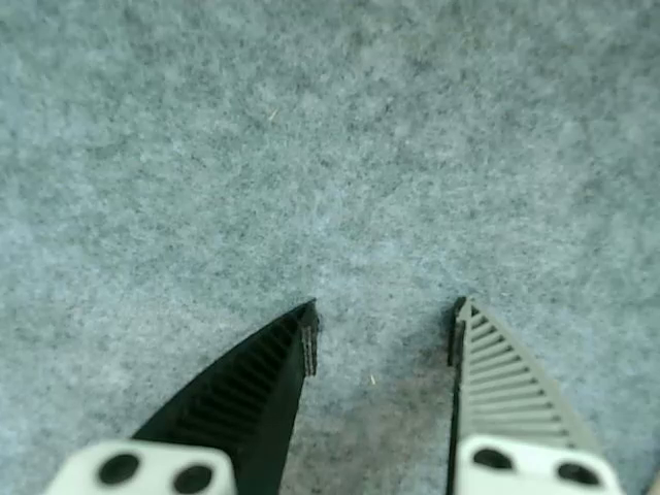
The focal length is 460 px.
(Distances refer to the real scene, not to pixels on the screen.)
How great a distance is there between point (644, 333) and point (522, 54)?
99mm

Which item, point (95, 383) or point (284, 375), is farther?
point (95, 383)

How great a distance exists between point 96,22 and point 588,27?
0.463ft

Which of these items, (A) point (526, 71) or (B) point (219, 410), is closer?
(B) point (219, 410)

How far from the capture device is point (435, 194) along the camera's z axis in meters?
0.14

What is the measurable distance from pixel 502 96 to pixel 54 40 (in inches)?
5.17

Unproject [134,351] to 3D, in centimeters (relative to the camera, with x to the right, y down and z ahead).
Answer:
(-6.4, 3.5, 15.5)

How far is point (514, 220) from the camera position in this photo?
14.6 centimetres

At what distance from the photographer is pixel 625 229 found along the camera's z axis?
0.15m

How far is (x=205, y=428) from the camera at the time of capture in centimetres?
8.6

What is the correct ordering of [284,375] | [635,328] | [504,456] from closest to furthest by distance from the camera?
[504,456] < [284,375] < [635,328]

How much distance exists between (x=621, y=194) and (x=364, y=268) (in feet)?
0.27

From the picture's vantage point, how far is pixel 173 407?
9.0cm

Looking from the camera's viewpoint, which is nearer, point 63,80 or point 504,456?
point 504,456

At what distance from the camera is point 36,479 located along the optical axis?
165mm

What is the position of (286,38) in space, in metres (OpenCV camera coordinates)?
(-0.012, -0.059, 0.135)

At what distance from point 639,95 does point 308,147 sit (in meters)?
0.10

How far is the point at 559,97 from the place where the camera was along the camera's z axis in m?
0.14

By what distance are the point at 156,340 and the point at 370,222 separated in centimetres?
8.0

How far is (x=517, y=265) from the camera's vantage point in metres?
0.15

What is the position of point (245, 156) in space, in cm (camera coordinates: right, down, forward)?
(-2.5, -2.7, 14.2)

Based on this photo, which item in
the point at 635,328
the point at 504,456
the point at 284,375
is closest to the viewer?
the point at 504,456

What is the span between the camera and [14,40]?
0.13m
